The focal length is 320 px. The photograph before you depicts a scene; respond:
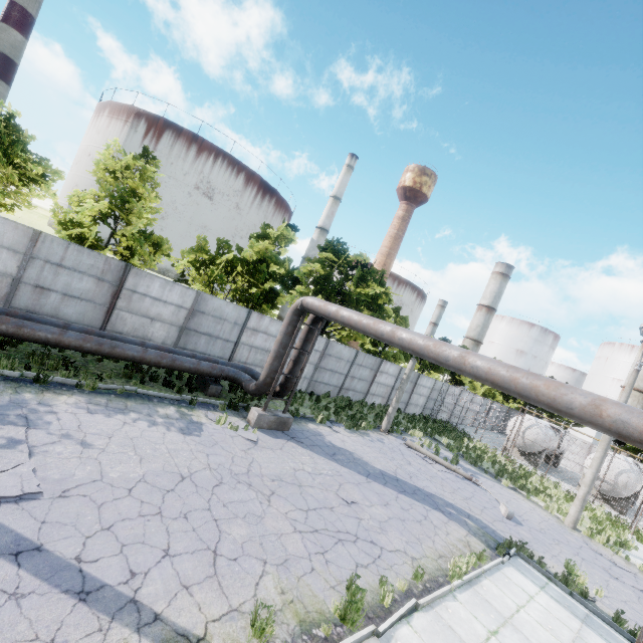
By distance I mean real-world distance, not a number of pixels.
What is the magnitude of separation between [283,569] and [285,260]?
847 inches

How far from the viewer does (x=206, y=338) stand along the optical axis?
15.7 meters

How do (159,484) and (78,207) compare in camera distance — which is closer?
(159,484)

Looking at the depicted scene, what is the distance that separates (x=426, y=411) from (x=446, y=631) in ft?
82.9

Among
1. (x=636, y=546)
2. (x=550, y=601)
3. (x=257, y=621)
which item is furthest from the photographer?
(x=636, y=546)

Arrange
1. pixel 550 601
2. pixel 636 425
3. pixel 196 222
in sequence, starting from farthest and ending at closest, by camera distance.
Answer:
pixel 196 222
pixel 550 601
pixel 636 425

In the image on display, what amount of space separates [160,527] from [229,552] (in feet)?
4.47

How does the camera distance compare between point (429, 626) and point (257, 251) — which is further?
point (257, 251)

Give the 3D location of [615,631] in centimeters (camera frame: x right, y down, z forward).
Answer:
(803, 847, 879)

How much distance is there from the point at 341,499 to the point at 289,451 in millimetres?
2545

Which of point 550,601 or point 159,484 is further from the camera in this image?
point 550,601

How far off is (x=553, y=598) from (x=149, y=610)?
1078 cm

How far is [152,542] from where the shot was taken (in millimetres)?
5602

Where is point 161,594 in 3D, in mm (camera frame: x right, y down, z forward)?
(-2397, 4080, 4809)

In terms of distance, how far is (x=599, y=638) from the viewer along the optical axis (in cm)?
819

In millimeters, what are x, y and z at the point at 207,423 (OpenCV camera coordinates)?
(-3838, 3432, 10820)

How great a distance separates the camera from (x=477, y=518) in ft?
40.6

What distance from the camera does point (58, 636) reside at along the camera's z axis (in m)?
3.85

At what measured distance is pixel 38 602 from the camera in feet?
13.4

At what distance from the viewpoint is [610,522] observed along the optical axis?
19.5m

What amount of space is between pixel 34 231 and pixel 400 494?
51.7 ft

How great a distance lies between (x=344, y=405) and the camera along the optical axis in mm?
18922

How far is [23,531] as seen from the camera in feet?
16.0
